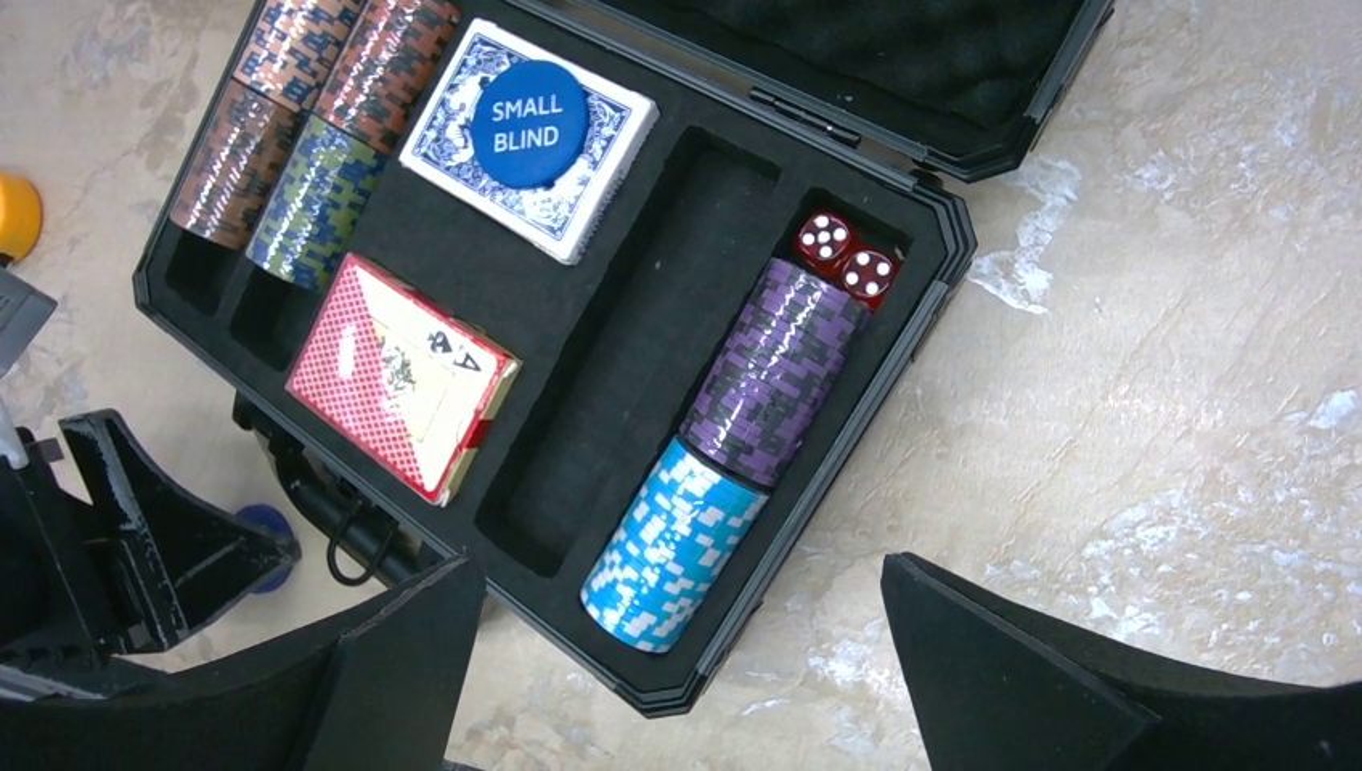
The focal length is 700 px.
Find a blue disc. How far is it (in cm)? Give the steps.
Position in the image: (532, 119)
Edges: (485, 170), (575, 79)
Apparent size = √((575 − 485)² + (170 − 79)²) = 128 px
Physical size ≈ 4.8 cm
Depth = focal length × physical size ÷ apparent size = 700 × 4.8 ÷ 128 = 26.2 cm
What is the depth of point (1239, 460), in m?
0.242
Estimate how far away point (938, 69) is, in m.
0.225
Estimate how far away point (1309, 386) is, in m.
0.236
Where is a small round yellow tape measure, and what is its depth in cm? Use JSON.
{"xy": [26, 228], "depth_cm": 42.9}
